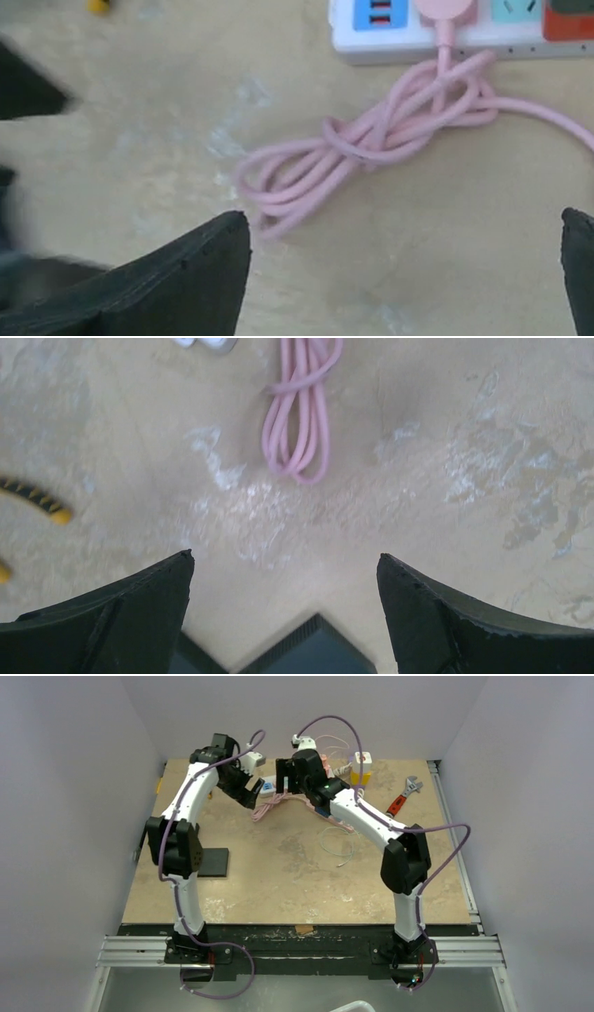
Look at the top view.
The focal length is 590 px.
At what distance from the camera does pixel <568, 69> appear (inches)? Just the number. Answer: 12.9
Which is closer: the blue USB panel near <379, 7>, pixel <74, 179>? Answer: blue USB panel near <379, 7>
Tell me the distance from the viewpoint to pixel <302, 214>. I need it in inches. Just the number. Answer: 14.1
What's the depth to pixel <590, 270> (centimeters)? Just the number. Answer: 11.6
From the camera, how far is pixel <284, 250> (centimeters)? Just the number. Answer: 37.8
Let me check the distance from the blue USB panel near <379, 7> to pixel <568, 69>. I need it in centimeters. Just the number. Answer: 12.1
